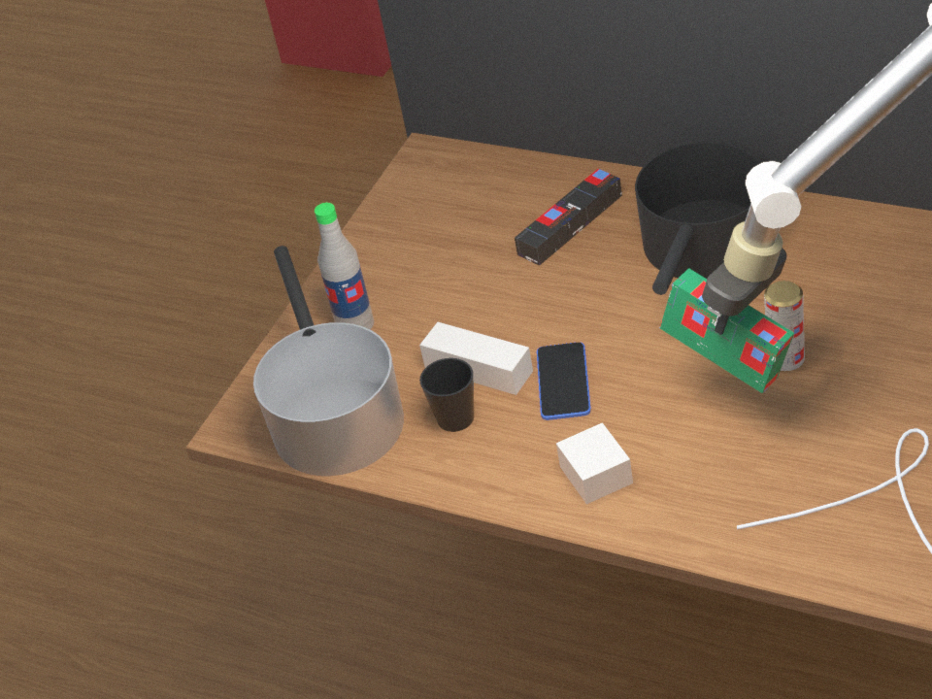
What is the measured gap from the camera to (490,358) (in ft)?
8.258

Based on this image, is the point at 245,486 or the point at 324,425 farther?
the point at 245,486

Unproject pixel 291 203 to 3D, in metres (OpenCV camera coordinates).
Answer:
(-0.438, -0.367, 4.358)

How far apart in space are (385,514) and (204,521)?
387mm

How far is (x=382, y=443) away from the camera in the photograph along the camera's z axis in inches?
97.08

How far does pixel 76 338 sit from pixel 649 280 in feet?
6.168

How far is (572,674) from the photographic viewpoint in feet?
10.483

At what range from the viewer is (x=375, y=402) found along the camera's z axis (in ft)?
7.913

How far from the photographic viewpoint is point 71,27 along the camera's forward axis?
514.2 cm

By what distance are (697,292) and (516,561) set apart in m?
1.235

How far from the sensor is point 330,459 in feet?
8.012

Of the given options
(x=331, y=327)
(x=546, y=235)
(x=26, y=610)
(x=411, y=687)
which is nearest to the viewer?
(x=331, y=327)

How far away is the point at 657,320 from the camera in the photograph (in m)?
2.596

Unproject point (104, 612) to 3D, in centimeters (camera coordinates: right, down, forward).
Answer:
(-72.5, 52.7, 347.7)

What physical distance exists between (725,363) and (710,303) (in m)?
0.141

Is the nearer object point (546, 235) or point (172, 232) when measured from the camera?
point (546, 235)

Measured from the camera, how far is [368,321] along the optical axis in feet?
8.755
